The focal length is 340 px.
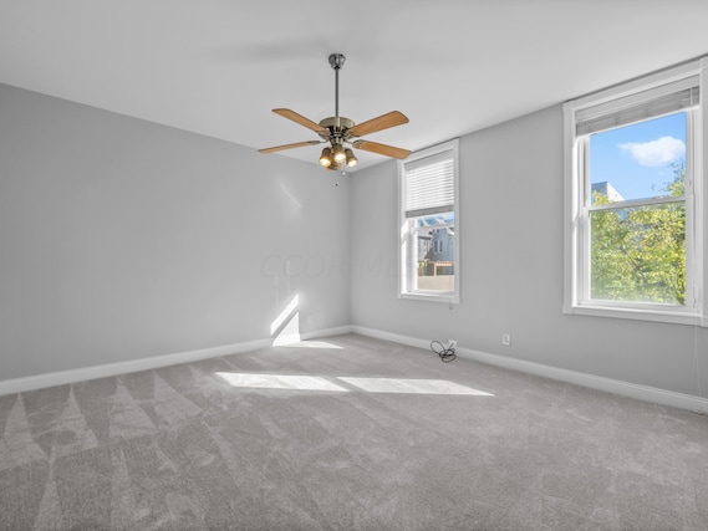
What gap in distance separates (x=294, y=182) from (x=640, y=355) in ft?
14.3

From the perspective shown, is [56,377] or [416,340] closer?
[56,377]

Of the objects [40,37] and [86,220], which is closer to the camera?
[40,37]

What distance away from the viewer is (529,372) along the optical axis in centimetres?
368

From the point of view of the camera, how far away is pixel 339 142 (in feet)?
8.62

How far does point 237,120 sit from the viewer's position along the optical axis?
372cm

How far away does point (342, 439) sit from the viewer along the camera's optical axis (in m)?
2.26

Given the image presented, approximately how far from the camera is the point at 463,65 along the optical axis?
9.28ft

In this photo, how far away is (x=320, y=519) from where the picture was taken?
61.2 inches

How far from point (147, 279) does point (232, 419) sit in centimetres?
208

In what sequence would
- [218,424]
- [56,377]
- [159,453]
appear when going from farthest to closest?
[56,377]
[218,424]
[159,453]

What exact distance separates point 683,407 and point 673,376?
23 cm

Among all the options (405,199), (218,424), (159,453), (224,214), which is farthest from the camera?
(405,199)

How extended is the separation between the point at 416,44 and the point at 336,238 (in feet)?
11.0

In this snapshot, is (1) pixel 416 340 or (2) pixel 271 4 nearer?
(2) pixel 271 4

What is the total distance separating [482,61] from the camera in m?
2.78

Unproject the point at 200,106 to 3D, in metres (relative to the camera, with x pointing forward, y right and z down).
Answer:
(3.40, -1.54, -1.60)

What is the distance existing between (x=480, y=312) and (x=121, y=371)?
402 centimetres

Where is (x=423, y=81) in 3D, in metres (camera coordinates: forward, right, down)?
(3.05, 0.61, -1.62)

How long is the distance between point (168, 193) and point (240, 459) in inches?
121

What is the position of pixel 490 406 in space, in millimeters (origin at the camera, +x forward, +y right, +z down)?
(2849, 1107, 1142)

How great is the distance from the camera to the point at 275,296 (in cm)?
483

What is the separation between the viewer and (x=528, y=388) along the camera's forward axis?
3.24m
